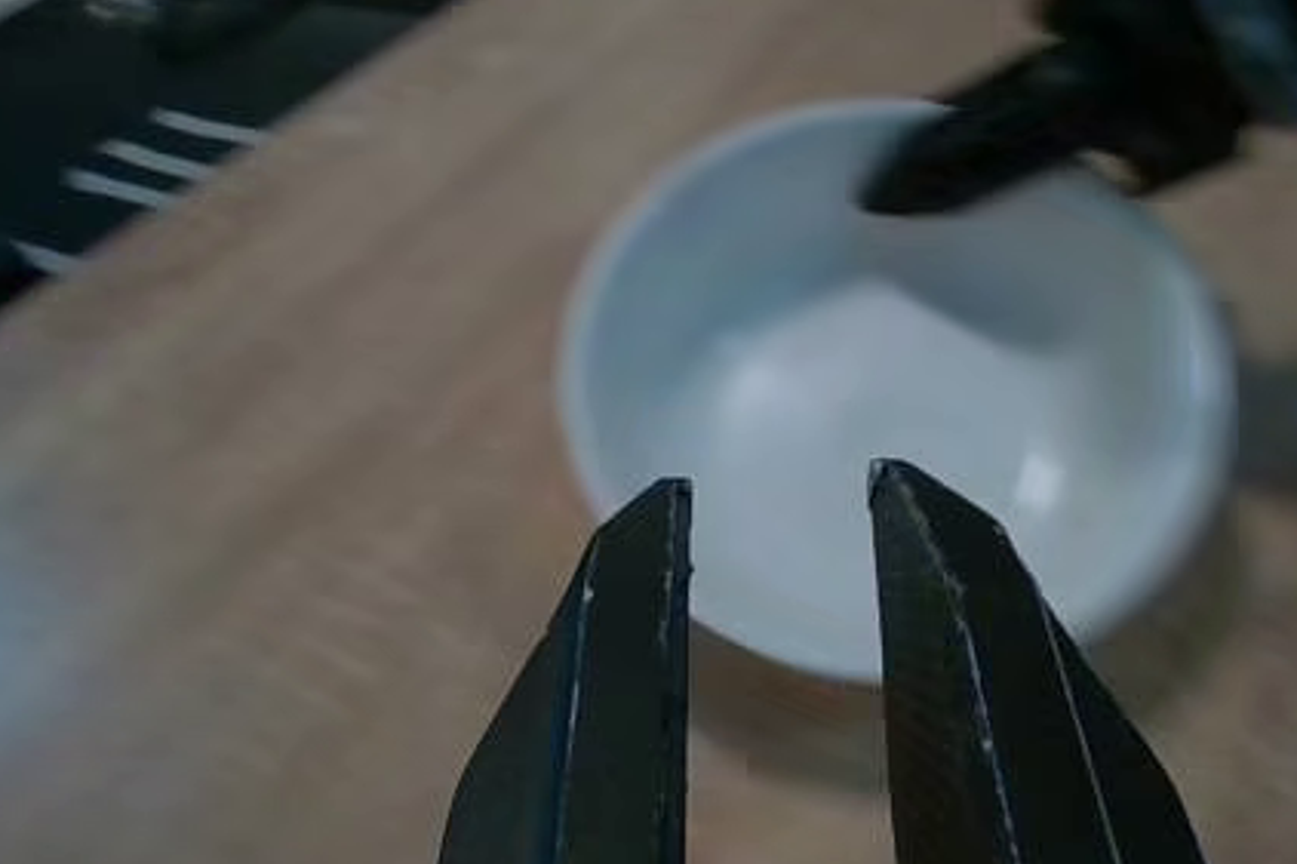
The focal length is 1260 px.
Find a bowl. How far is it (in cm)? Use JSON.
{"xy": [766, 336], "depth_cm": 36.4}
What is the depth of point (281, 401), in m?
0.481
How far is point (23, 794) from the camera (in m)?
0.347
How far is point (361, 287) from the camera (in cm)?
53.7
